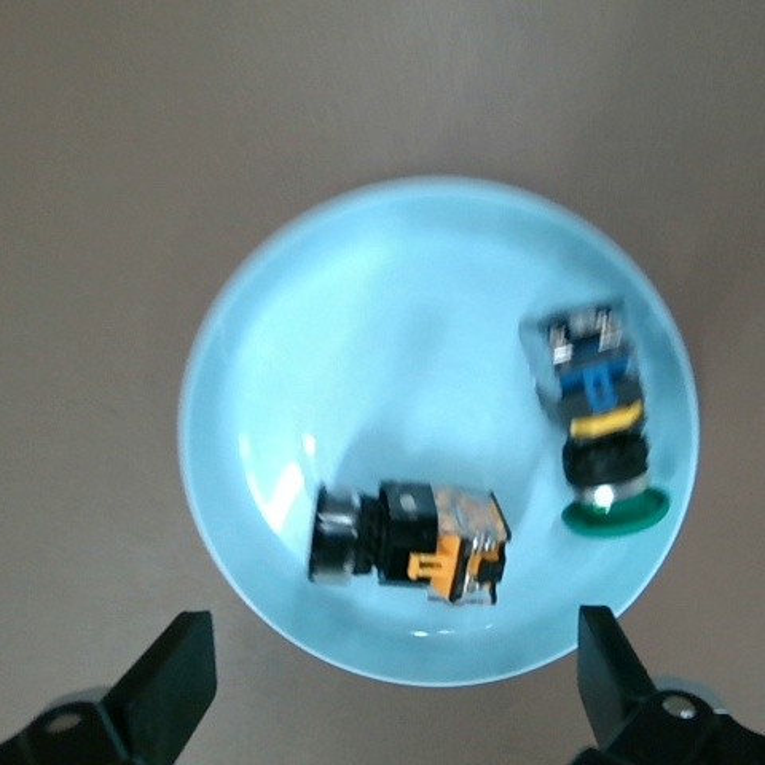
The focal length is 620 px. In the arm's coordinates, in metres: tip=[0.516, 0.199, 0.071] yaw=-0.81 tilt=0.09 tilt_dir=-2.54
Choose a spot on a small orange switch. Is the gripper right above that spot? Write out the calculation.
Small orange switch: at (416, 541)
Spot straight below the gripper: (409, 552)
Offset right in the picture ≈ 0.003 m
Offset up in the picture ≈ 0.003 m
Picture right, in the arm's axes = (cos(yaw), sin(yaw)) = (cos(-0.81), sin(-0.81)) = (0.689, -0.724)
Picture up, in the arm's axes = (-sin(yaw), cos(yaw)) = (0.724, 0.689)
Move = offset right * picture right + offset up * picture up = 0.003 * (0.689, -0.724) + 0.003 * (0.724, 0.689) = (0.004, 0.000) m
Target = tip + move = (0.516, 0.199) + (0.004, 0.000) = (0.520, 0.199) m
Length of the move = sqrt(0.004^2 + 0.000^2) = 0.004 m
Lined up (within 0.02 m)? 0.004 < 0.02, so yes
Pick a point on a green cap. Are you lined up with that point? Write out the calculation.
Green cap: at (598, 424)
Spot straight below the gripper: (409, 552)
Offset right in the picture ≈ 0.063 m
Offset up in the picture ≈ 0.043 m
Picture right, in the arm's axes = (cos(yaw), sin(yaw)) = (cos(-0.81), sin(-0.81)) = (0.689, -0.724)
Picture up, in the arm's axes = (-sin(yaw), cos(yaw)) = (0.724, 0.689)
Move = offset right * picture right + offset up * picture up = 0.063 * (0.689, -0.724) + 0.043 * (0.724, 0.689) = (0.075, -0.016) m
Target = tip + move = (0.516, 0.199) + (0.075, -0.016) = (0.591, 0.183) m
Length of the move = sqrt(0.075^2 + (-0.016)^2) = 0.077 m
Lined up (within 0.02 m)? 0.077 >= 0.02, so no
